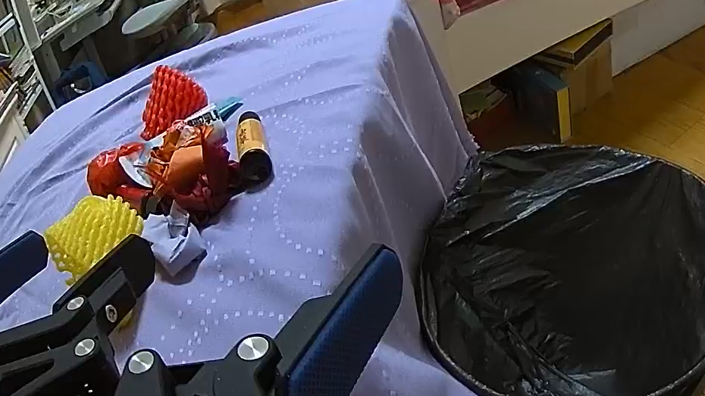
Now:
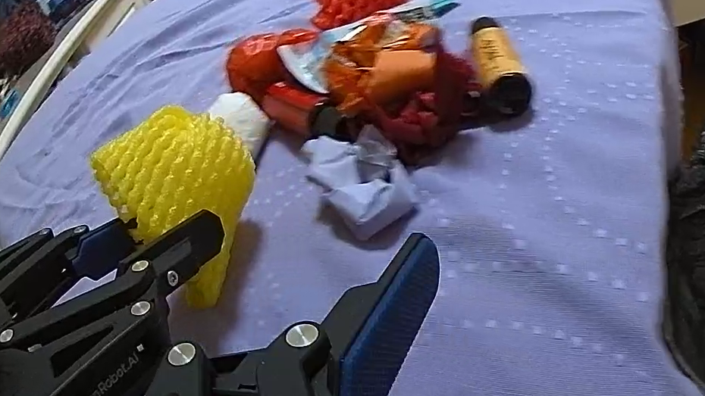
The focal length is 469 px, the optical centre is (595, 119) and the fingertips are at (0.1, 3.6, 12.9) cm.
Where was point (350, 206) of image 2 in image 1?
[162, 253]
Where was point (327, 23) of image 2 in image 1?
[150, 135]
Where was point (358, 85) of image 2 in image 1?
[162, 176]
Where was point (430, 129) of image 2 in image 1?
[208, 199]
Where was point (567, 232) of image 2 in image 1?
[280, 249]
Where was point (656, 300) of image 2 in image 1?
[326, 284]
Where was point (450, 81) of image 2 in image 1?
[214, 163]
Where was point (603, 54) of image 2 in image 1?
[324, 123]
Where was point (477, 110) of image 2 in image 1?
[239, 181]
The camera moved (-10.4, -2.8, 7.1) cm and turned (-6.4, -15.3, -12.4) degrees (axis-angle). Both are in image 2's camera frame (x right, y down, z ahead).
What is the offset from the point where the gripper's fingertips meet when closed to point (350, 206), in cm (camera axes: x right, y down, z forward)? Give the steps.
Match in image 1: (162, 253)
Lens distortion: too large to triangulate
Depth by eye ≈ 16.4 cm
Right of the camera ≈ -9.7 cm
Down from the camera ≈ 3.5 cm
From the fingertips = (right, down, depth) − fingertips = (-9.7, 3.5, 16.4) − (0.1, 3.6, 12.9) = (-9.8, -0.1, 3.5) cm
Would the fingertips close on that exact spot? no
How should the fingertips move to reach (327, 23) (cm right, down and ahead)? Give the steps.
Match in image 1: (150, 135)
Lens distortion: too large to triangulate
Depth by eye ≈ 25.7 cm
Right of the camera ≈ -17.0 cm
Down from the camera ≈ -6.1 cm
From the fingertips = (right, down, depth) − fingertips = (-17.0, -6.1, 25.7) − (0.1, 3.6, 12.9) = (-17.1, -9.7, 12.8) cm
Would the fingertips close on that exact spot? no
